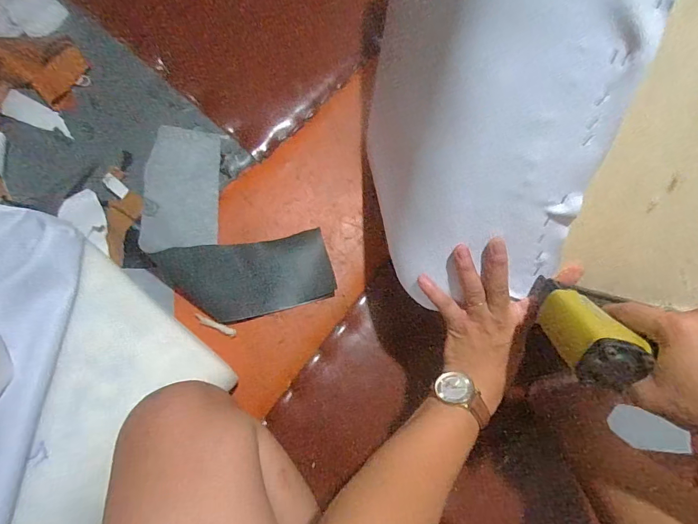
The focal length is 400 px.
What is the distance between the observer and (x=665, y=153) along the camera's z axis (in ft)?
1.21

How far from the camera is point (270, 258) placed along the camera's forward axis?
2.009 ft

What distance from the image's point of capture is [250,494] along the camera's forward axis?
1.243 feet

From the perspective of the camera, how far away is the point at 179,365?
1.652ft

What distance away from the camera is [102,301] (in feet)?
1.58

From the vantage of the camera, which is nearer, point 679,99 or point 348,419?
point 679,99

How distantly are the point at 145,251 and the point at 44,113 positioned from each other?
32.2 centimetres

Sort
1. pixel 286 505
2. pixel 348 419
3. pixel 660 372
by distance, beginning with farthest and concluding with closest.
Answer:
pixel 348 419 → pixel 286 505 → pixel 660 372

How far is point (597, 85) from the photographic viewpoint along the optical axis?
0.33 meters

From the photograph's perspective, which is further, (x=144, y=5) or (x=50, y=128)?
(x=144, y=5)

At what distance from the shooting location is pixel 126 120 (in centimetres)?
65.9

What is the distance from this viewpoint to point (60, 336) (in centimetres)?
45.2

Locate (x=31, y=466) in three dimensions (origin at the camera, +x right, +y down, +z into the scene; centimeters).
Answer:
(-35.0, 22.4, 42.2)

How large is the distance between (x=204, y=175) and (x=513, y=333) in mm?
512

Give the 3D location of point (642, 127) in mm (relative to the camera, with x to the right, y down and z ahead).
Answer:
(249, -114, 350)

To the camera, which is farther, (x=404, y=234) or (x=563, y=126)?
(x=404, y=234)

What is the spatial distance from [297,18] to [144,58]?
28.2 centimetres

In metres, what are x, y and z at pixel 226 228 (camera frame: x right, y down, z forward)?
(-0.192, -0.052, 0.612)

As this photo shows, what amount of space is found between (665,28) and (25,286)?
2.219 ft

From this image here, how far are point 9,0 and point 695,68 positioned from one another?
102.6 centimetres

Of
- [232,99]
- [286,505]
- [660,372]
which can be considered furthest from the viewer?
[232,99]

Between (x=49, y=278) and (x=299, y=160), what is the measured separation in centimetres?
39.3

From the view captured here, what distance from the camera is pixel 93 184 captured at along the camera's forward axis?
2.023 feet
